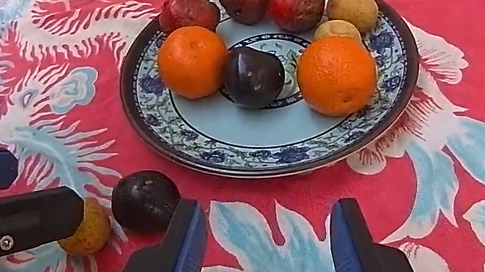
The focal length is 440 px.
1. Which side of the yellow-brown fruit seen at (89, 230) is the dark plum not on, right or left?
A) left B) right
A) left
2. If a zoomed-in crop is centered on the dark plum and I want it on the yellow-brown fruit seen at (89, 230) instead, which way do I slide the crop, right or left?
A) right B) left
B) left
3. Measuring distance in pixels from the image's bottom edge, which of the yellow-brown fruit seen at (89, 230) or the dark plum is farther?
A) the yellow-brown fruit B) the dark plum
B) the dark plum
